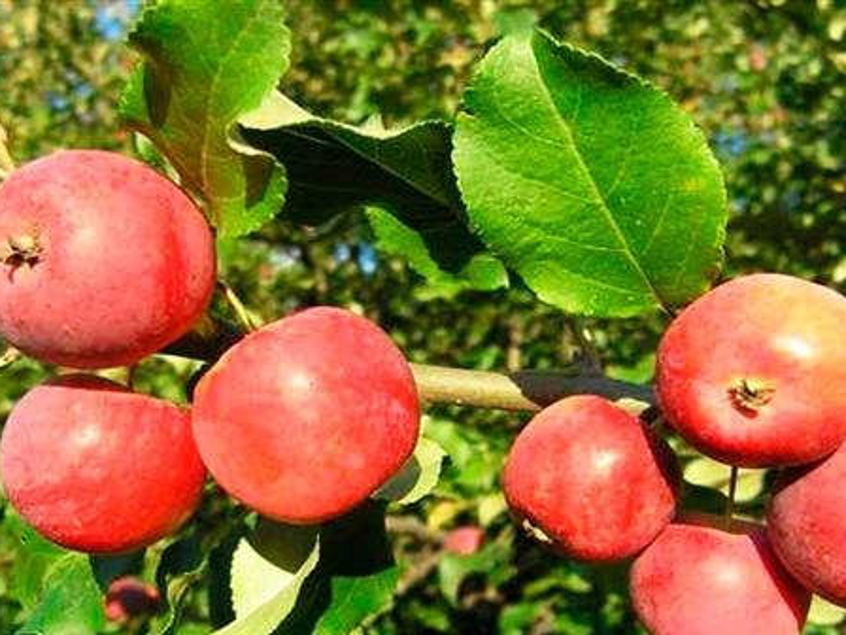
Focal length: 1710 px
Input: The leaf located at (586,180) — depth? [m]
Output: About 0.351m
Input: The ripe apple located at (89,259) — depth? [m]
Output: About 0.315m
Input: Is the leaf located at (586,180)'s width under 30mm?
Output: No
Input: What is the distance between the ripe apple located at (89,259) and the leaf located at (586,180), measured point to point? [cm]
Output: About 10.2cm
